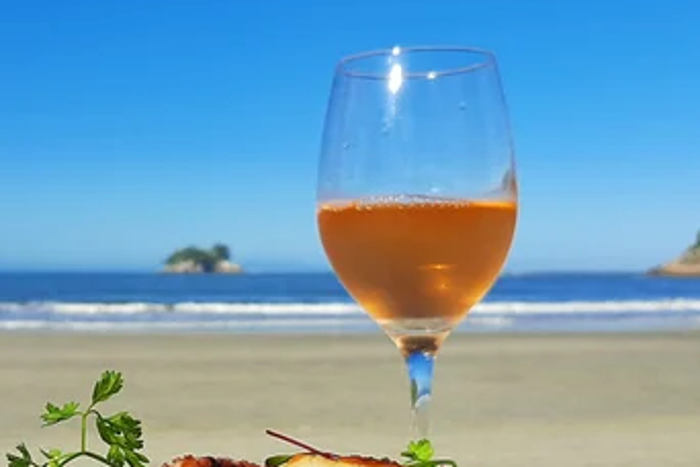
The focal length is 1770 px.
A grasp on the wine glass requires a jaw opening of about 7.2 centimetres.
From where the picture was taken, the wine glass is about 64.7 centimetres away.
